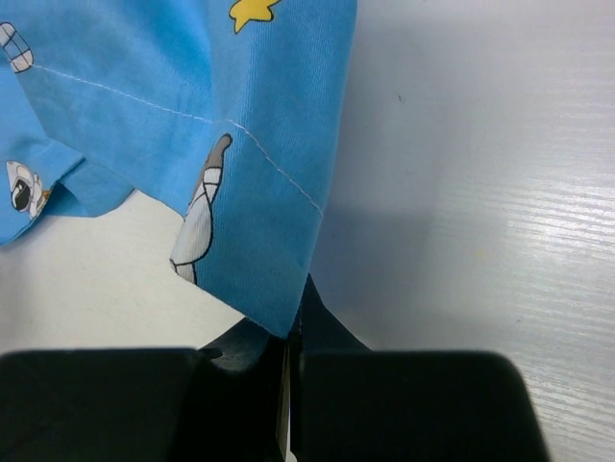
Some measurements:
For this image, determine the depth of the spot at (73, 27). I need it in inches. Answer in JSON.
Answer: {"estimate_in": 5.2}
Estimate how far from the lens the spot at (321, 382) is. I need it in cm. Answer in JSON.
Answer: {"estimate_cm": 3.2}
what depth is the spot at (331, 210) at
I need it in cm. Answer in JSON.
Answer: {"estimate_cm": 17.8}
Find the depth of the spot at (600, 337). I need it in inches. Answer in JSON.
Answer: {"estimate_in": 5.3}
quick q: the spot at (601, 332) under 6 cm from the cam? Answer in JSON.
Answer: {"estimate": false}
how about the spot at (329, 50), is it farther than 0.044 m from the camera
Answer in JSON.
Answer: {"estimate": true}
